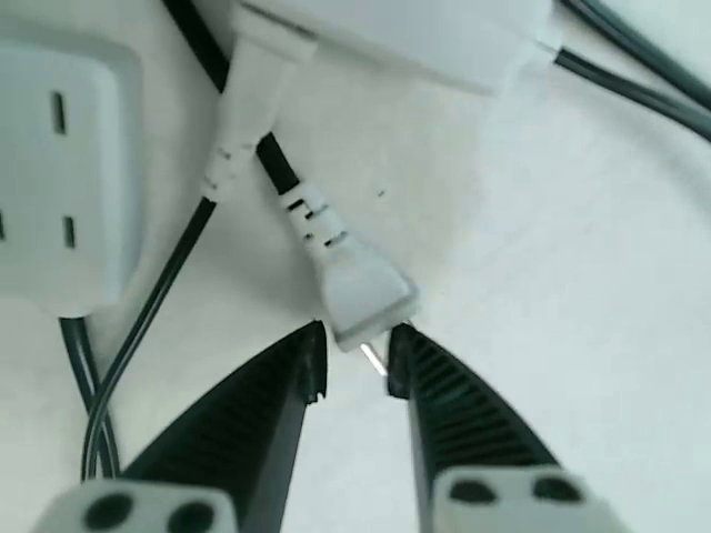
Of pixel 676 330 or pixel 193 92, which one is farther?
pixel 676 330

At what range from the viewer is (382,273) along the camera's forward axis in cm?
11.8

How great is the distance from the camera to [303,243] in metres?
0.12

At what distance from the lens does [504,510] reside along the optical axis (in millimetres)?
69

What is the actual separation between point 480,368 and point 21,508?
0.460 ft

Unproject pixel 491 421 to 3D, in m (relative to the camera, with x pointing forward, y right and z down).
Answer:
(0.091, 0.023, 0.028)

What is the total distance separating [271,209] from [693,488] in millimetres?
176

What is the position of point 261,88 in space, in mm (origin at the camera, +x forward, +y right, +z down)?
(95, -20, -34)

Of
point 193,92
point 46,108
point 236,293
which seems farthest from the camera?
point 236,293

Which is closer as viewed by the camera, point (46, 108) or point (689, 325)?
point (46, 108)

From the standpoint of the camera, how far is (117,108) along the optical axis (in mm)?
89

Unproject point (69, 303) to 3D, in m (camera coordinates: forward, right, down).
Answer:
(0.102, -0.060, 0.007)

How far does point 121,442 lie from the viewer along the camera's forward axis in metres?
0.14

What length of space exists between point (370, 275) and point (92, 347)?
73 mm

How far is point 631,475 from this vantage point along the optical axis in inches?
6.69

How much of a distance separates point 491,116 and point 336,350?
0.07 meters

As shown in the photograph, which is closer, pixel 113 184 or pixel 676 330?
pixel 113 184

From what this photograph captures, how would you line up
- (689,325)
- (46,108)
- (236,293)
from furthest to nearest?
(689,325) > (236,293) > (46,108)

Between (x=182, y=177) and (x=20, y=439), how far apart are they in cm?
8.8

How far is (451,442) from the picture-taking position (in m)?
0.09

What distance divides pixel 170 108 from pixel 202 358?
0.06 metres

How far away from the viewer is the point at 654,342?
0.15 metres

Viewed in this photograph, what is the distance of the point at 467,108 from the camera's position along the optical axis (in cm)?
11.3
